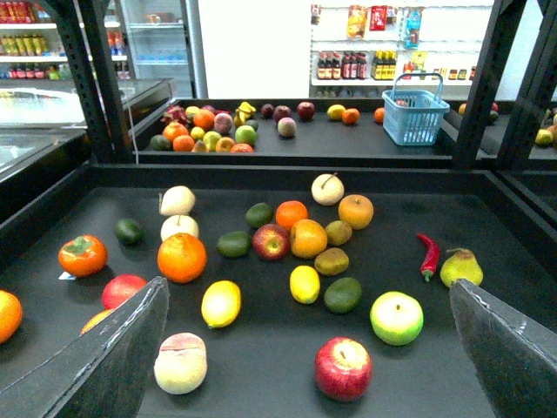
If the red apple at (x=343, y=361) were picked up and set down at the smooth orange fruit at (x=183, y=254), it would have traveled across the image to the left.
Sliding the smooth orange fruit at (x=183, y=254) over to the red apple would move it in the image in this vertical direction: down.
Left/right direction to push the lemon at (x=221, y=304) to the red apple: right.
